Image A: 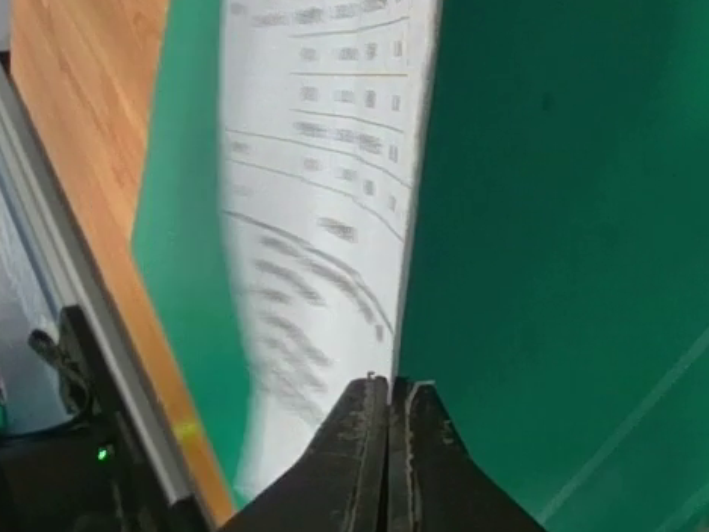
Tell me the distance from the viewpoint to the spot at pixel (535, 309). Looks like 212 mm.
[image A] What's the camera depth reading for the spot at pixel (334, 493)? It's 94 mm away.
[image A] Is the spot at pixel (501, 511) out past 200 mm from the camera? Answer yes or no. No
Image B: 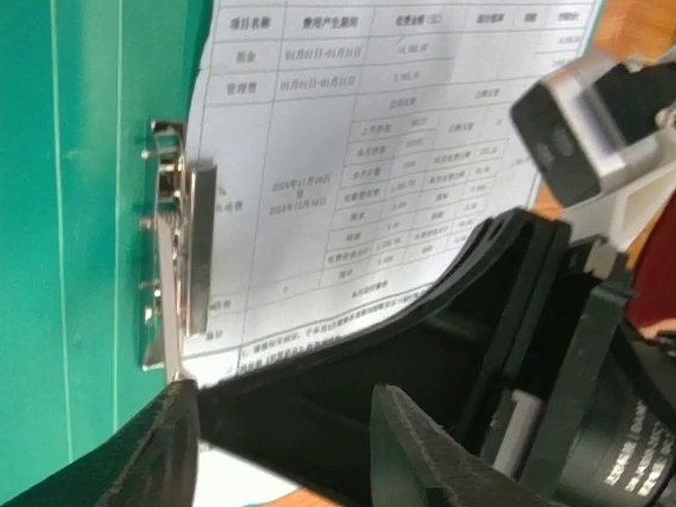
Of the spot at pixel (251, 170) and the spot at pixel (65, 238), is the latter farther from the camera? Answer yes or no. No
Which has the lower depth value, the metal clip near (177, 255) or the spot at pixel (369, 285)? The metal clip near (177, 255) is nearer.
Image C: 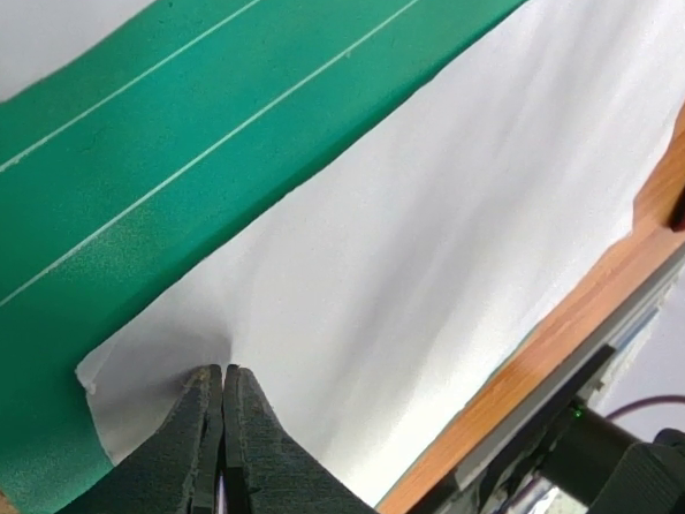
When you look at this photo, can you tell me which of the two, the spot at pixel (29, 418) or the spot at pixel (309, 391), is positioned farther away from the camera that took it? The spot at pixel (309, 391) is further away.
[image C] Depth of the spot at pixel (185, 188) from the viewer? I'd say 114 mm.
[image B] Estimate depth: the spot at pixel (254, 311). Roughly 318 mm.
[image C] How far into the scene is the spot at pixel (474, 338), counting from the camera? 311 mm.
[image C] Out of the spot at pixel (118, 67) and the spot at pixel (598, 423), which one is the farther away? Looks like the spot at pixel (598, 423).
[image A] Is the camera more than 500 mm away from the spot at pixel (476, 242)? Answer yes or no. No
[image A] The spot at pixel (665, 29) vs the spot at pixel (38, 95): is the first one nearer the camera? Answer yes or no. Yes
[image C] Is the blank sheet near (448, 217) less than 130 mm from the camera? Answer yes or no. No
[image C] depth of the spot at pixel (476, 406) About 386 mm from the camera.
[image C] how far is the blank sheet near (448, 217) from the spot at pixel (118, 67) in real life Straight line: 136 mm.
